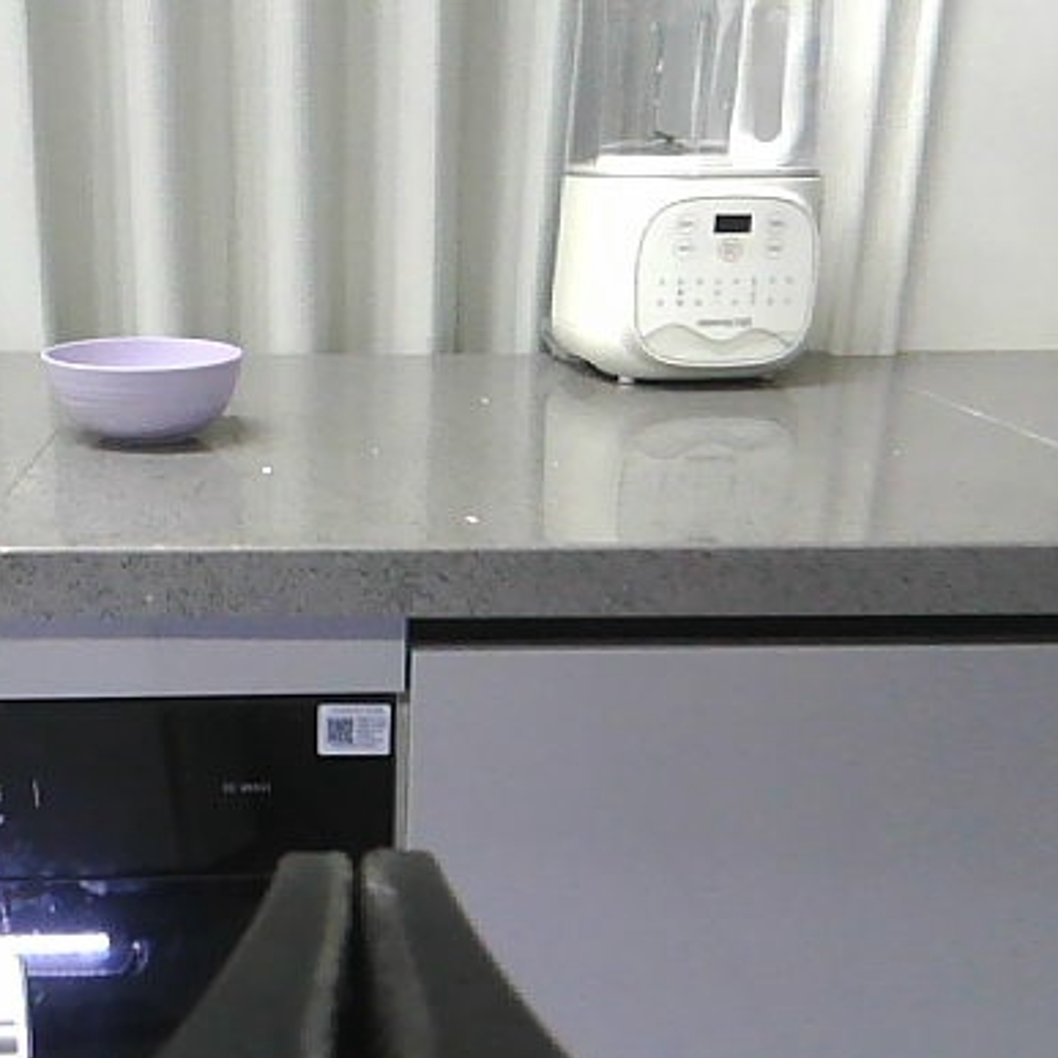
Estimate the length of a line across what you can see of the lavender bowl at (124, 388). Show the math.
Real size ≈ 11.6 cm
Edge pixels: (53, 388), (233, 388)
Apparent size = 233 − 53 = 180 px
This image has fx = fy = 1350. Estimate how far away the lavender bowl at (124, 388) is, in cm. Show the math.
Distance = focal length × real size ÷ apparent size = 1350 × 11.6 ÷ 180 = 87.0 cm
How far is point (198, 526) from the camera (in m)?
0.728
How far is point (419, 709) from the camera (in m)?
0.735
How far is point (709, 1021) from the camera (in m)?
0.818
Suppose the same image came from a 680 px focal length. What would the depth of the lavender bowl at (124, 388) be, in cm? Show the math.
Distance = focal length × real size ÷ apparent size = 680 × 11.6 ÷ 180 = 43.8 cm
